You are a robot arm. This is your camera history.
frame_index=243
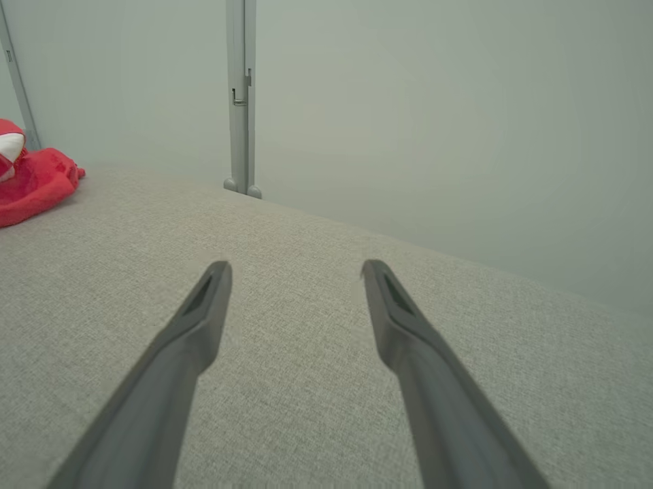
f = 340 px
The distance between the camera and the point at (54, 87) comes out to 906 millimeters.
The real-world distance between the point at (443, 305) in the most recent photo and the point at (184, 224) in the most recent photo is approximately 250 millimeters.
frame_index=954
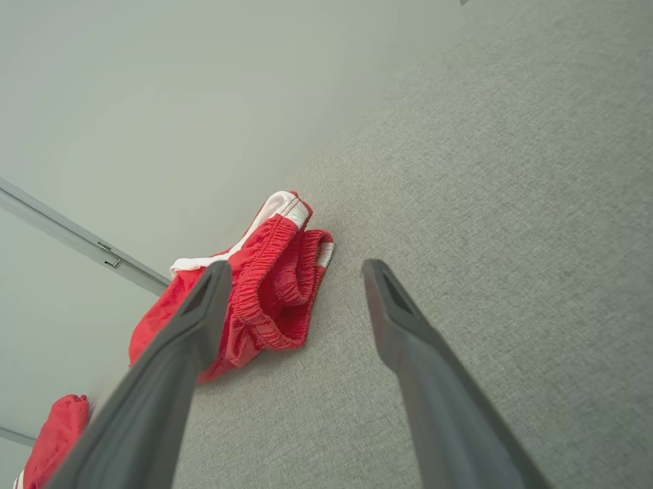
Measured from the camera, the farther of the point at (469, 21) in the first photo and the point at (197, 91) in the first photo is the point at (197, 91) in the first photo.
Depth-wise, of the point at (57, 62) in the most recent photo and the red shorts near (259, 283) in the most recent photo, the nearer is the red shorts near (259, 283) in the most recent photo.
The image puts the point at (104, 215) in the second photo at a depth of 729 millimeters.
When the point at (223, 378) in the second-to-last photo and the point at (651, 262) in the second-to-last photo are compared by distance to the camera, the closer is the point at (223, 378) in the second-to-last photo.
